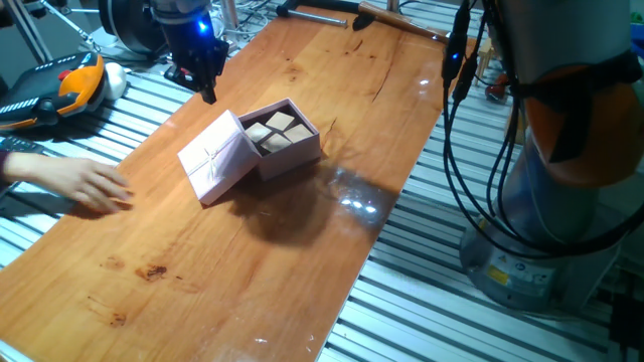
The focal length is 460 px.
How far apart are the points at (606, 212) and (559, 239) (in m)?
0.079
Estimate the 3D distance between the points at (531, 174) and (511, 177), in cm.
3.0
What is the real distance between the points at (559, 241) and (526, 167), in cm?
11.5
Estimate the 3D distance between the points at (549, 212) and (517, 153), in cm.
10.0
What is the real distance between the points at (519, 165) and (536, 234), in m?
0.104
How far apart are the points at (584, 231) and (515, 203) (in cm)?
9.7
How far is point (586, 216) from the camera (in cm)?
64.8
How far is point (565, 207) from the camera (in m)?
0.651
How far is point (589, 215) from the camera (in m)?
0.649
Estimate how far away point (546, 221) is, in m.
0.654
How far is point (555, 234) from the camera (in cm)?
65.3
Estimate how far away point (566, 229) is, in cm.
64.9
